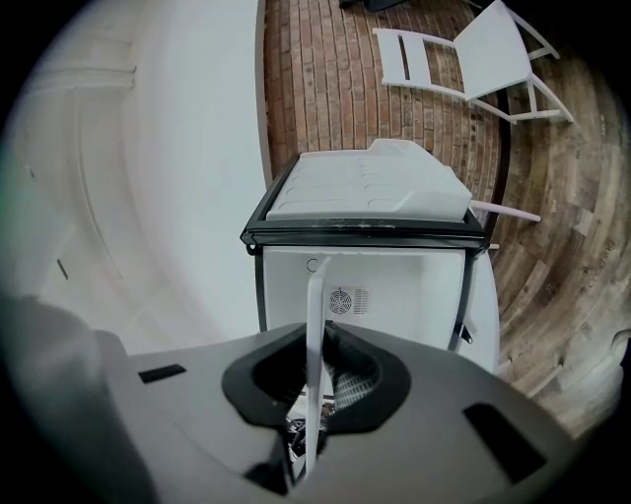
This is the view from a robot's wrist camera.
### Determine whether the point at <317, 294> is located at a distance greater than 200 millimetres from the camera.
nope

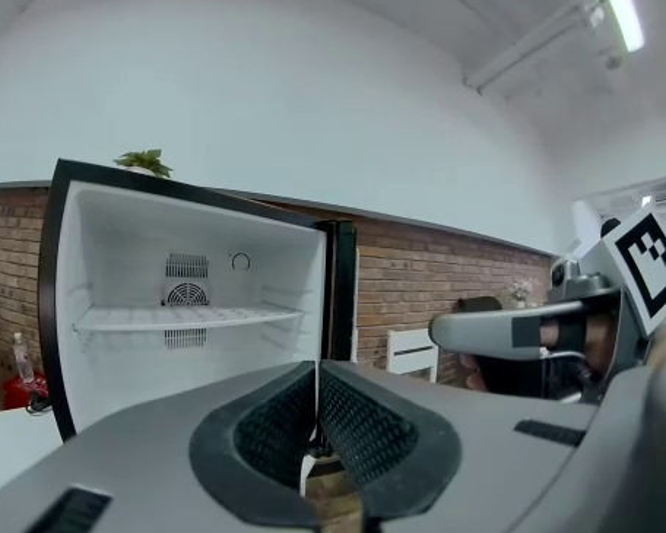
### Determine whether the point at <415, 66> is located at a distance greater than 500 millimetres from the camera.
yep

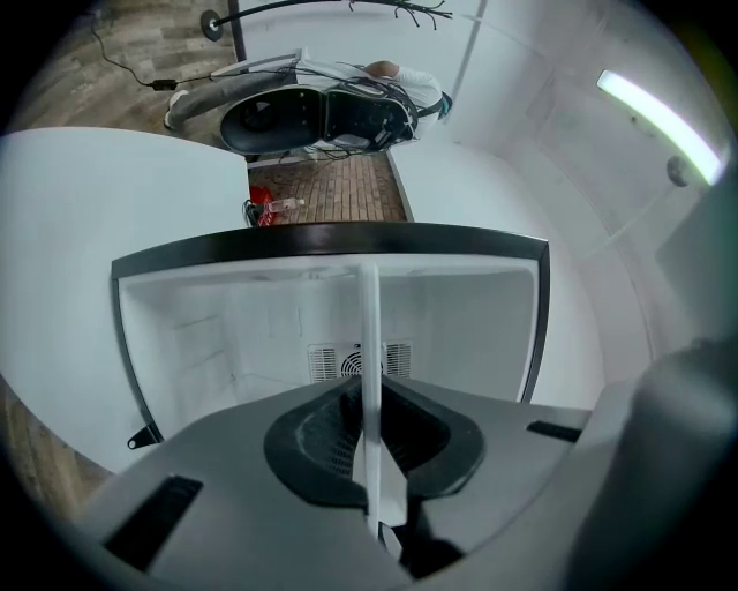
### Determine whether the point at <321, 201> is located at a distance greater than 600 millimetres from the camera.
yep

